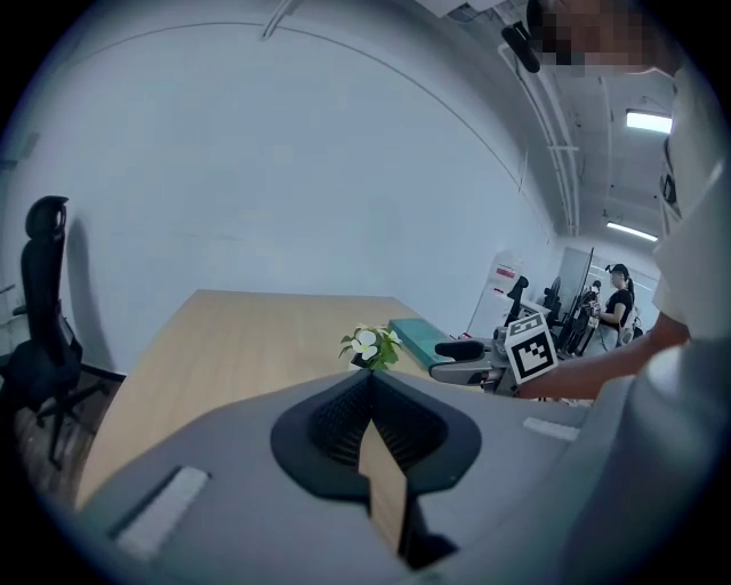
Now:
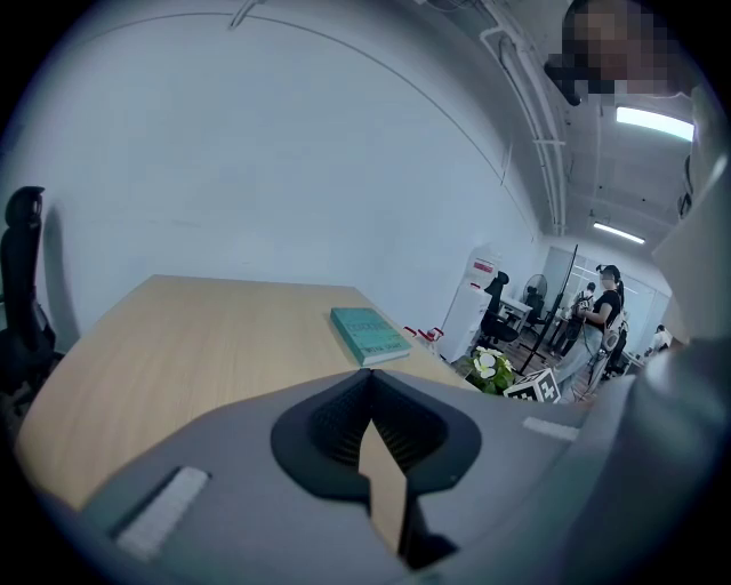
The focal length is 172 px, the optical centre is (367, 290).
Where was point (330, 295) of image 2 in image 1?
[370, 306]
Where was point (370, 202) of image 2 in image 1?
[407, 217]
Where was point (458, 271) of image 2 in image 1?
[481, 277]
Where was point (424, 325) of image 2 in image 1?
[454, 330]
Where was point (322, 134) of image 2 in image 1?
[363, 152]
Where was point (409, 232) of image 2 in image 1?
[440, 243]
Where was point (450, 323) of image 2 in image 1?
[475, 328]
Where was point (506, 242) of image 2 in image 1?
[524, 246]
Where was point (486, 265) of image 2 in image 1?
[508, 271]
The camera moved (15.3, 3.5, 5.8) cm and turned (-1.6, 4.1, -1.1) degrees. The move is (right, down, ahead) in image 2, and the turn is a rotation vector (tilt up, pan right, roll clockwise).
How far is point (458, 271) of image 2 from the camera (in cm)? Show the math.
Match in image 1: (481, 277)
Lens distortion: too large to triangulate
Depth by eye: about 157.1 cm
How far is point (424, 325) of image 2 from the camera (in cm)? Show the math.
Match in image 1: (454, 330)
Lens distortion: small
Without the rotation = (454, 330) rotated by (1.6, -4.1, 1.1) degrees = (438, 325)
Shift in x = 438 - 424 = 14 px
Pixels from centre = 438 - 367 = 71 px
Depth = (focal length * move right - pixels from centre * move ahead) / shift = (172 * 15.3 - 71 * 5.8) / 14 = (2631.6 - 411.8) / 14 = 2219.8 / 14 = 158.6 cm
